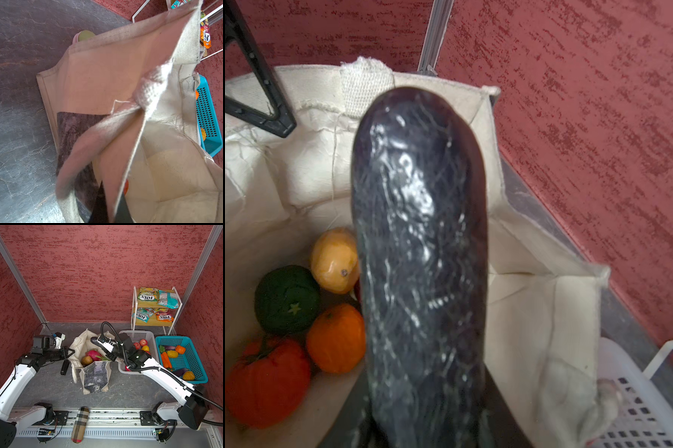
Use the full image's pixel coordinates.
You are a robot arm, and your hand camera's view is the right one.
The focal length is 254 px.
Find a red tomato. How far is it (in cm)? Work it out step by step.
Location: (265, 387)
Edge pixels: (238, 361), (299, 405)
Size in the image = sqrt((299 - 238)**2 + (405 - 361)**2) = 75 px
Actual size ~ 6.8 cm
Distance = focal length * actual size / size in the image = 254 * 6.8 / 75 = 23.0 cm
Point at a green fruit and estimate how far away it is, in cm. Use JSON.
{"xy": [286, 305], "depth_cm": 25.0}
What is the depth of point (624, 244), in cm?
45.9
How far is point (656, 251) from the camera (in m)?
0.420
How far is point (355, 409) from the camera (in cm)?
6.6
